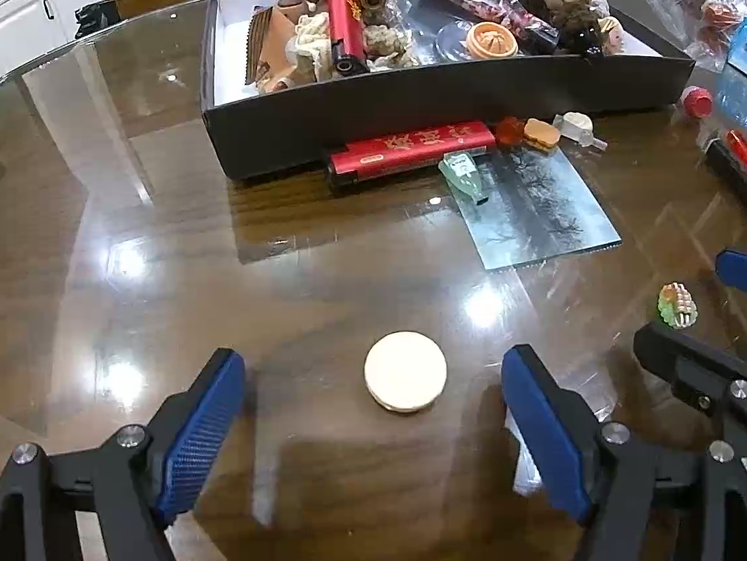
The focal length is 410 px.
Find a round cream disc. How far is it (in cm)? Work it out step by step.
Position in the image: (405, 370)
Edges: (363, 373), (447, 373)
Apparent size = 447 − 363 = 84 px
True size ≈ 2.5 cm
Depth = focal length × true size ÷ apparent size = 410 × 2.5 ÷ 84 = 12.2 cm
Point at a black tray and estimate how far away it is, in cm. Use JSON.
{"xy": [452, 105], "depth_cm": 17.6}
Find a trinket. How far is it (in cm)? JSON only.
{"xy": [677, 306], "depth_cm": 12.7}
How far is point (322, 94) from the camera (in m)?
0.152
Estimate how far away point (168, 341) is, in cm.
13.2
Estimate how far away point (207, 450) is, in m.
0.084
